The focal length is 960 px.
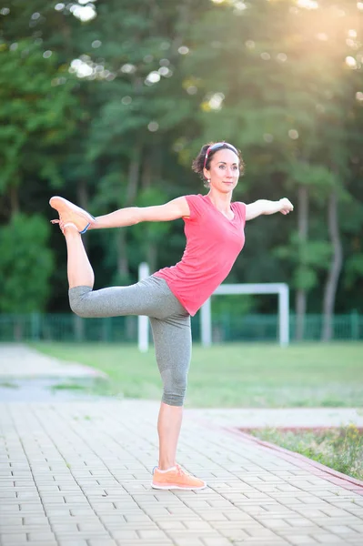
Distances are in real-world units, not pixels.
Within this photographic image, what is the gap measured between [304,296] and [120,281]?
835cm

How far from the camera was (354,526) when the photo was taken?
17.5 feet

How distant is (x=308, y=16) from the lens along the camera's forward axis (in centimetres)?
4091

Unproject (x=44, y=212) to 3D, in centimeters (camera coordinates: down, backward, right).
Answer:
(-283, -4503, -642)

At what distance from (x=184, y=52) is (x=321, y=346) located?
15.3m

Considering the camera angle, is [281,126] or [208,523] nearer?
[208,523]

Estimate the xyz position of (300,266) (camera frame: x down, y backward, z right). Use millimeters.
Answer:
(-303, -42750, 5286)

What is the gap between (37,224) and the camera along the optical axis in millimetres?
41750

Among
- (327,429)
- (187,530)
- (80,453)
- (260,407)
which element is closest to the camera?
(187,530)

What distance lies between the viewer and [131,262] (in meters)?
43.7

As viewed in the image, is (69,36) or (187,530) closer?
(187,530)

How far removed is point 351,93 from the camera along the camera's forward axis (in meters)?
43.4

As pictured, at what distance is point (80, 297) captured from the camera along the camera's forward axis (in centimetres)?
597

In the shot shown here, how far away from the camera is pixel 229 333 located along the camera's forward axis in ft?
137

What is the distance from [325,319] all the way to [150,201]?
9.33m

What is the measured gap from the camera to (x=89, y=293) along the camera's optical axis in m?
5.98

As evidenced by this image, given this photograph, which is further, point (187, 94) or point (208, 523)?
point (187, 94)

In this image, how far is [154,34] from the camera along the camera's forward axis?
43438mm

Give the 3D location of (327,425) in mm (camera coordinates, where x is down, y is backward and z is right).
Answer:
(1618, -10234, 1545)

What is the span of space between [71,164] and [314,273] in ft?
39.6

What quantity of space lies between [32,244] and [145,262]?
199 inches

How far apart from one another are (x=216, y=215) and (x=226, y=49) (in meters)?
35.4

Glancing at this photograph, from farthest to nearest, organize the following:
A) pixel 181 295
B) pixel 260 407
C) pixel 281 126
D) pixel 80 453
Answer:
1. pixel 281 126
2. pixel 260 407
3. pixel 80 453
4. pixel 181 295
